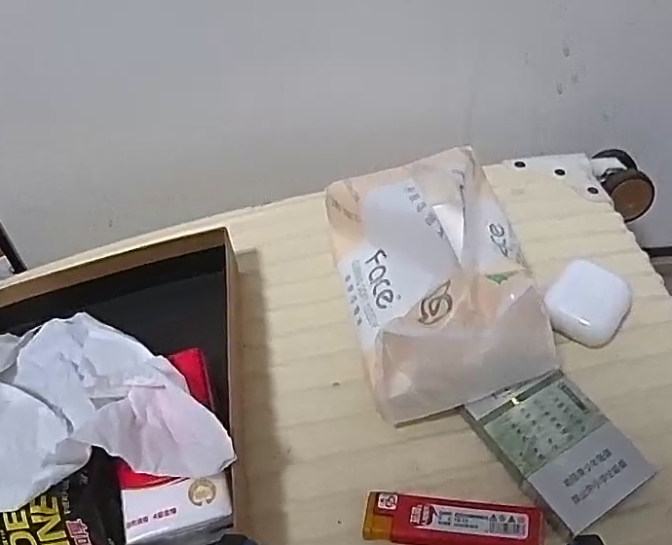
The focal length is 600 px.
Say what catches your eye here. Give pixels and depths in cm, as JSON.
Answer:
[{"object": "cigarette pack", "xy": [556, 445], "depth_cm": 24.3}, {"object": "small white carton", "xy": [176, 513], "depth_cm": 22.9}, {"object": "earbud case", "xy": [590, 304], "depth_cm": 29.4}, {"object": "tissue pack", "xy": [439, 299], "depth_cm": 24.7}, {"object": "box", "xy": [235, 357], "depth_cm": 28.2}, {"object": "red lighter", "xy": [459, 523], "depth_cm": 22.5}]

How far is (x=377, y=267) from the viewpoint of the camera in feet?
0.994

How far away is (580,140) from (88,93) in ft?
1.243

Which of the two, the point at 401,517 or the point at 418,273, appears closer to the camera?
the point at 401,517

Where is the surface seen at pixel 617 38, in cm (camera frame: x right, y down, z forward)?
(20.0, -18.5, 39.0)

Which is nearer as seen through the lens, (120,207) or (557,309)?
(557,309)

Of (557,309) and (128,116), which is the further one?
(128,116)

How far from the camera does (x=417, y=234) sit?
0.879ft

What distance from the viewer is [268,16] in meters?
0.375

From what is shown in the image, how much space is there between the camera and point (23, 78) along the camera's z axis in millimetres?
382

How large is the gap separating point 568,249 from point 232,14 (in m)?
0.264

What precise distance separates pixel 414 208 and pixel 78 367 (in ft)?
0.559

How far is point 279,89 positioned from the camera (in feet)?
1.358

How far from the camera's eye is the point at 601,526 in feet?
0.739

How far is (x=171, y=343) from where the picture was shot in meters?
0.331

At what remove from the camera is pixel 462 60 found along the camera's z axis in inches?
15.99

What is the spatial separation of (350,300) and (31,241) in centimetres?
33.6

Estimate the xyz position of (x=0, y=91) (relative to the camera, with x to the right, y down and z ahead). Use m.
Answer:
(-0.250, -0.146, 0.386)
